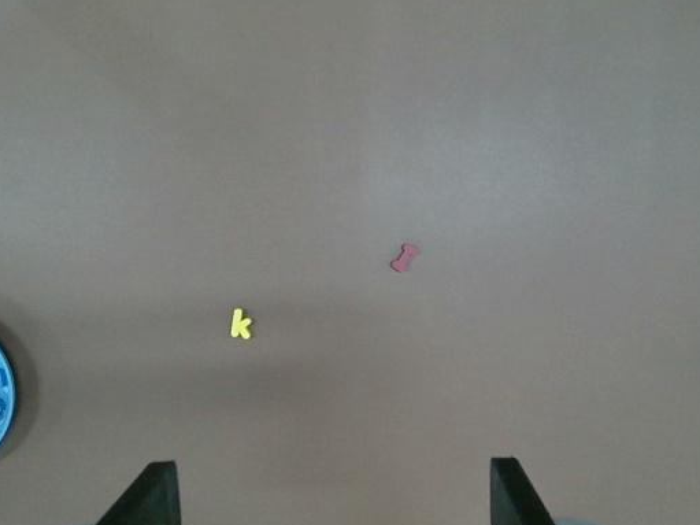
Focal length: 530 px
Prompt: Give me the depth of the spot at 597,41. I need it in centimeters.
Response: I'd say 58.7 cm.

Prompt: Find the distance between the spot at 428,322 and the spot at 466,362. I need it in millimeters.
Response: Looks like 66 mm.

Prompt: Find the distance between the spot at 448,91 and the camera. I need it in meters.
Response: Looks like 0.600 m.

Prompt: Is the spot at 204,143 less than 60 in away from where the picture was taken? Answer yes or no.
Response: yes

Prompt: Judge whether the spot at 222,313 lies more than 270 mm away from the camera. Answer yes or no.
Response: yes

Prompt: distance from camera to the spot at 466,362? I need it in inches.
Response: Approximately 24.4 in.

